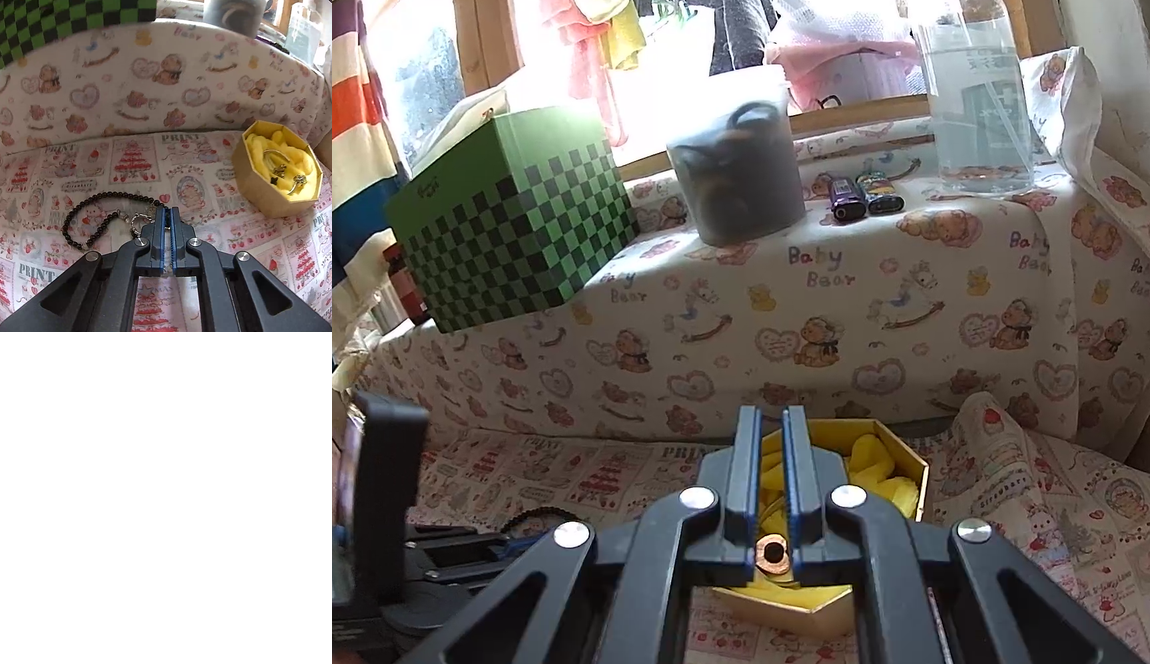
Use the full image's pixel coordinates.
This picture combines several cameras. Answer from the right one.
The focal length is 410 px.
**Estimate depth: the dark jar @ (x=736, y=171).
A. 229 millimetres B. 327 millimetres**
A. 229 millimetres

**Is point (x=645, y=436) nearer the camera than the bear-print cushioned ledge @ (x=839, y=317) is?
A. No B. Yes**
A. No

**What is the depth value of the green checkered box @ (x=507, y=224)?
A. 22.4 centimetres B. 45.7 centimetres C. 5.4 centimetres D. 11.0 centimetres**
A. 22.4 centimetres

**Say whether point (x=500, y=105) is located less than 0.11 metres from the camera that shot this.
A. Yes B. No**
B. No

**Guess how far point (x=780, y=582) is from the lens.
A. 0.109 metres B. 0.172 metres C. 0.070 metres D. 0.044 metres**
B. 0.172 metres

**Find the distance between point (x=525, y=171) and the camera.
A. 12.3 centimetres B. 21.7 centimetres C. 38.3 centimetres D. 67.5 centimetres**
B. 21.7 centimetres

